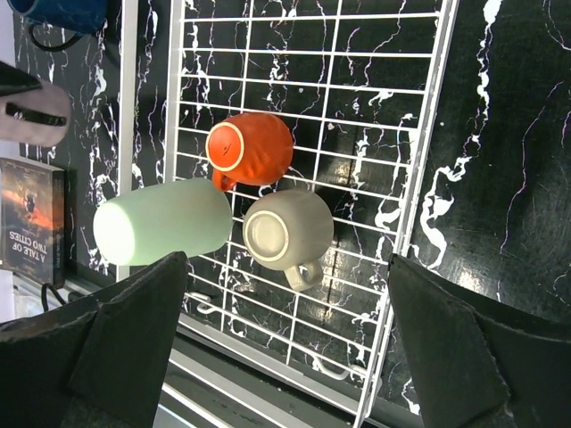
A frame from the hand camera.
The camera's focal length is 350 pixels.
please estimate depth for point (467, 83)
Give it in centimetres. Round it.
27cm

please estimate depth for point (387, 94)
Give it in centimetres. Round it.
30cm

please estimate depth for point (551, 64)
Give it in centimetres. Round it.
25cm

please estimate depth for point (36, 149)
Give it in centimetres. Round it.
60cm

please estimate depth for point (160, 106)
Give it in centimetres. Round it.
44cm

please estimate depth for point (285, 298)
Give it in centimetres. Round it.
38cm

